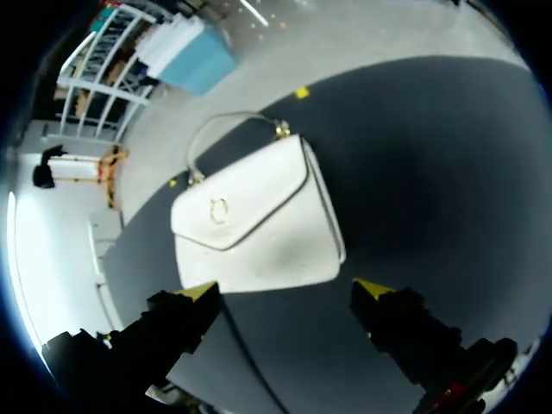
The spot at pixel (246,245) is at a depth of 16 cm.
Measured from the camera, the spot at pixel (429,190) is 15 cm away.
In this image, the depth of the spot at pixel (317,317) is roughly 20 cm.
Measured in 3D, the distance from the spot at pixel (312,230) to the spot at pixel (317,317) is 13 cm.
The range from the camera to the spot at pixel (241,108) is 115 cm.
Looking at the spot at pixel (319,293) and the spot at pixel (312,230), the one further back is the spot at pixel (319,293).
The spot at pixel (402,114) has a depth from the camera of 16 cm.
